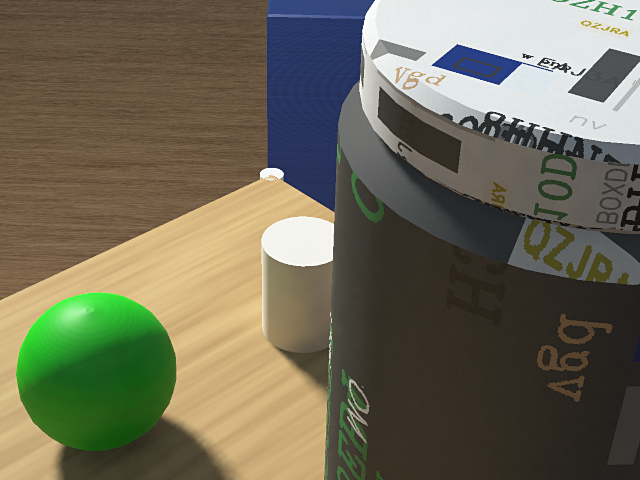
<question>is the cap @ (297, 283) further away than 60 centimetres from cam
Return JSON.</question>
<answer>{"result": false}</answer>
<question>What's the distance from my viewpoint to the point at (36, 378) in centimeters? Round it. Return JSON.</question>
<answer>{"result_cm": 26}</answer>
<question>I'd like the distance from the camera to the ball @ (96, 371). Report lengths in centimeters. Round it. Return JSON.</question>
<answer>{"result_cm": 26}</answer>
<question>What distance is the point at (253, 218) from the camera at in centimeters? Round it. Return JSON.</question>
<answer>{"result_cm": 37}</answer>
